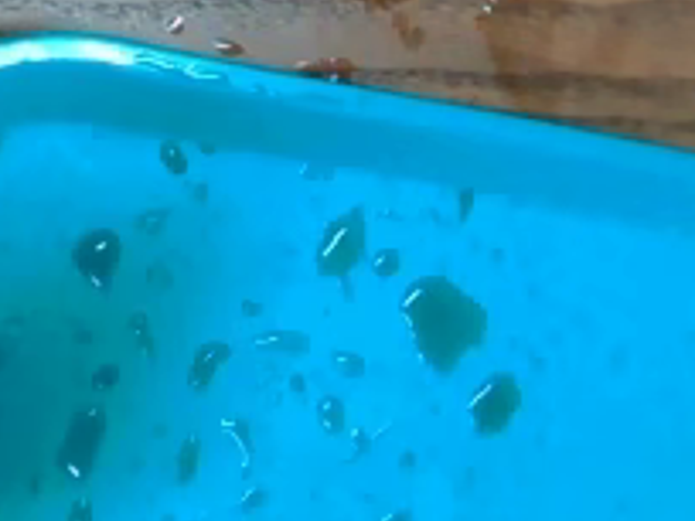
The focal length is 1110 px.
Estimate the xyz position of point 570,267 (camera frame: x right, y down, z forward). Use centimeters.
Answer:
(4.8, 0.1, 24.0)

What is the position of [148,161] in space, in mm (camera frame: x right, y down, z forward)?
(-35, -17, 193)

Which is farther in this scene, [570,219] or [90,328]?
[570,219]

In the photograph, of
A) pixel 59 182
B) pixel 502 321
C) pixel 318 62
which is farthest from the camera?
pixel 502 321

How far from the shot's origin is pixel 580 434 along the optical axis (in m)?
0.25

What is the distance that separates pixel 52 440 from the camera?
19.5cm

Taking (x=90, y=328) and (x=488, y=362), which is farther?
(x=488, y=362)

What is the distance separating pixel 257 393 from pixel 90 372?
0.03 metres

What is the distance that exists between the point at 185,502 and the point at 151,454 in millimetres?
12

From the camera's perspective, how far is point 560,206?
0.23 metres

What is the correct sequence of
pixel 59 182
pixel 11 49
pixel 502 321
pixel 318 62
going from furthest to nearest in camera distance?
pixel 502 321 > pixel 318 62 > pixel 59 182 > pixel 11 49

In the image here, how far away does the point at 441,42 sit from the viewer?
8.68 inches

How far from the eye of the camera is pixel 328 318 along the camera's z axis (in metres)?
0.22

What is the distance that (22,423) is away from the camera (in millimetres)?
192

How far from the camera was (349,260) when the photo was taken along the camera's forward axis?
215mm

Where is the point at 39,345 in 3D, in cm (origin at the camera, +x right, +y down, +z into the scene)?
(-5.4, 1.5, 19.1)

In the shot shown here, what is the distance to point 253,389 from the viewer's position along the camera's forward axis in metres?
0.21

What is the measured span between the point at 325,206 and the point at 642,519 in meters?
0.11

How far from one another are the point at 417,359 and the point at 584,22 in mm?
80

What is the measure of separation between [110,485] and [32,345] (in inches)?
1.20

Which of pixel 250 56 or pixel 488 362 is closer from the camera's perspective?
pixel 250 56

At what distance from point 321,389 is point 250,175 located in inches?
1.79

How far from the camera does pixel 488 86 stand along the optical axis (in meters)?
0.23
